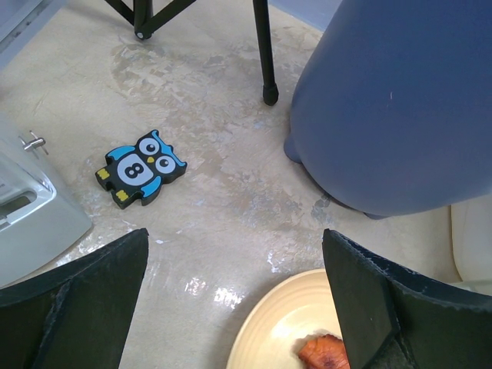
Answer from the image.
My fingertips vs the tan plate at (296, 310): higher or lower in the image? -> Higher
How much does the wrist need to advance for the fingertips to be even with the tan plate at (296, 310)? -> 1.6 centimetres
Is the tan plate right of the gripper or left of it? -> Right
